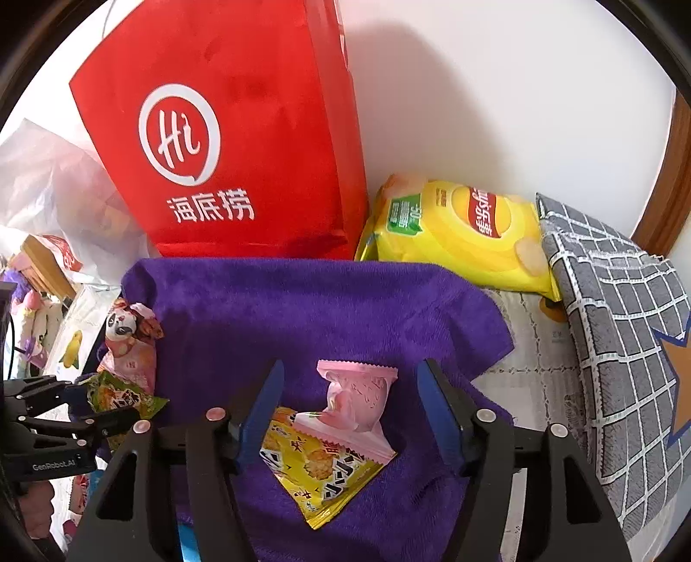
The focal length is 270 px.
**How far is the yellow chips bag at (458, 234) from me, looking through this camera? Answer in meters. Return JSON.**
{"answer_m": 0.200}

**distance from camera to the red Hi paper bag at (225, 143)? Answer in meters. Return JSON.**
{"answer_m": 0.135}

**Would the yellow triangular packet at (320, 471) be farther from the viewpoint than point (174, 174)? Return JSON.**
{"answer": false}

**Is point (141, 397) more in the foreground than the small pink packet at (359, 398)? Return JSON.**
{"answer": false}

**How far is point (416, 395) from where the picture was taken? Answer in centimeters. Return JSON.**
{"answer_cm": 14.9}

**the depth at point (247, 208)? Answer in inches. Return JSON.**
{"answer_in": 6.9}

